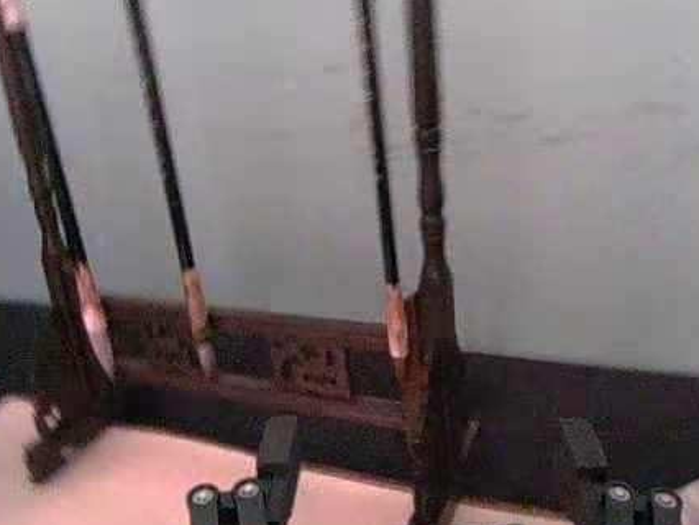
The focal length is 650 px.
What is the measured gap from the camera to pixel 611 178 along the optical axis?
407mm

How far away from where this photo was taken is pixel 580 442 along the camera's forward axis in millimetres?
152

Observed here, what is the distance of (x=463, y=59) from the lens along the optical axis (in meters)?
0.42

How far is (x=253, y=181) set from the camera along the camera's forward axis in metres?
0.53

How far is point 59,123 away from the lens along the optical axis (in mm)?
601

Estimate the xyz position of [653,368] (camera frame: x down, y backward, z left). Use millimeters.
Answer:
(75, -445, -215)

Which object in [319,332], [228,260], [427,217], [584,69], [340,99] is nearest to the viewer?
[427,217]

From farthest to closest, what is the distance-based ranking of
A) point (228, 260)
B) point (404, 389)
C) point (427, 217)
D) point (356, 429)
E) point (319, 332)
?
point (228, 260), point (356, 429), point (319, 332), point (404, 389), point (427, 217)

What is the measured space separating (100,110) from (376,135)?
383 mm

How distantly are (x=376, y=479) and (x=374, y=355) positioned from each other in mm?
72

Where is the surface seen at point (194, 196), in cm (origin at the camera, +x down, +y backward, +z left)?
(-5.8, -56.6, 13.3)

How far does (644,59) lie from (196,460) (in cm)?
37.2

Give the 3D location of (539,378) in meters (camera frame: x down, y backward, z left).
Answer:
(0.082, -0.452, -0.134)

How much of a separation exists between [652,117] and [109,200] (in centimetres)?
47.0

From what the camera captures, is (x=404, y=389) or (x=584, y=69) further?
(x=584, y=69)

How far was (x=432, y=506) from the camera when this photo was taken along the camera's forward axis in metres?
0.32

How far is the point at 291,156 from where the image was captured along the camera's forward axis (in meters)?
0.51

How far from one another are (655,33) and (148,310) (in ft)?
1.12

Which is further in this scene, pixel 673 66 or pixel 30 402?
pixel 30 402

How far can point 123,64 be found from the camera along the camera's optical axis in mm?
543

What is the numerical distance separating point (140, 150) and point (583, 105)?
37.3 cm

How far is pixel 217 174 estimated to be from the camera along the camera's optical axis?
54.6 cm

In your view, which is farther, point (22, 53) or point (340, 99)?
point (340, 99)
